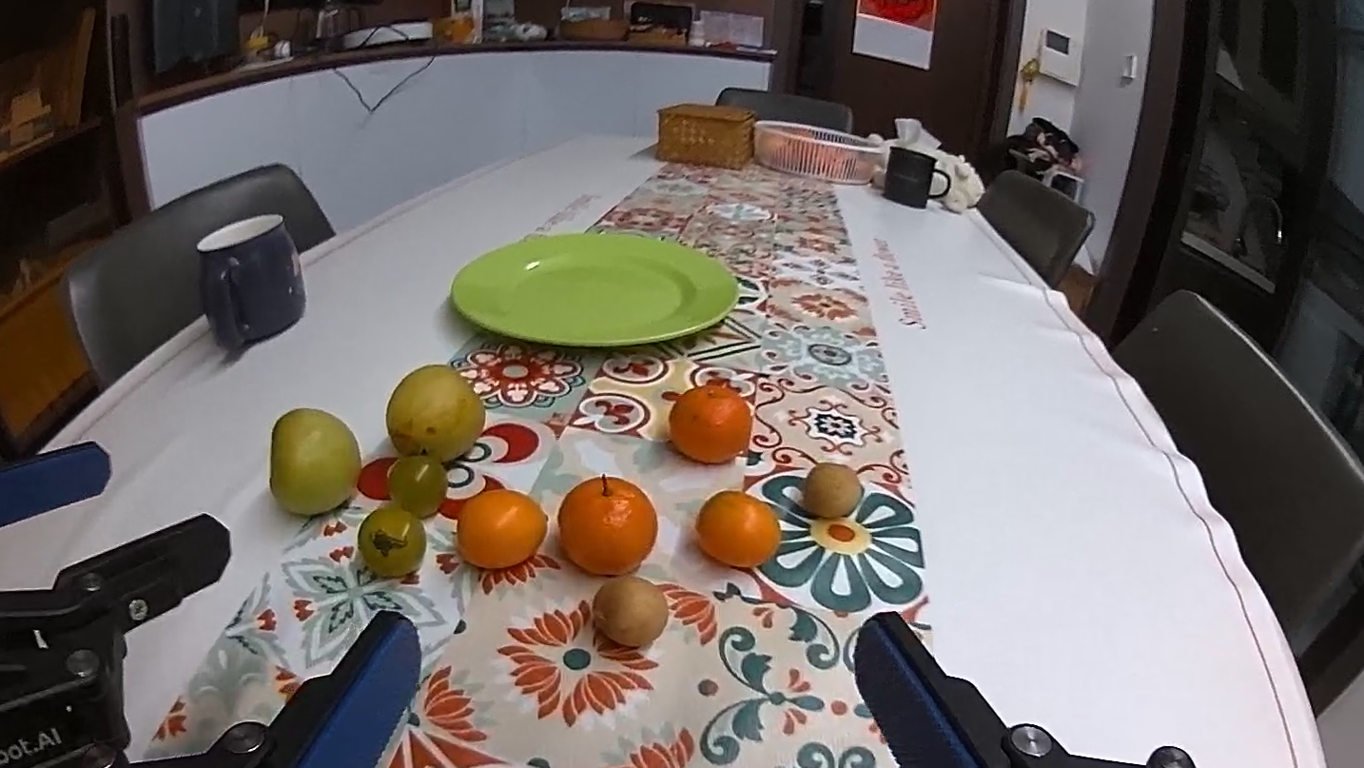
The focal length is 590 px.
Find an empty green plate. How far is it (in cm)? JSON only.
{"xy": [593, 288], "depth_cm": 45.5}
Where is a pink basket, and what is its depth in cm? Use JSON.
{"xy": [813, 146], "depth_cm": 89.2}
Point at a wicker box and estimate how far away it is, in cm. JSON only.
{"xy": [706, 133], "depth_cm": 90.6}
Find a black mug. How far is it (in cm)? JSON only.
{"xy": [908, 172], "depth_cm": 83.1}
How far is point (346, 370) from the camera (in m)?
0.359
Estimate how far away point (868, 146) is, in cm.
96.5
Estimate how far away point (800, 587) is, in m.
0.235
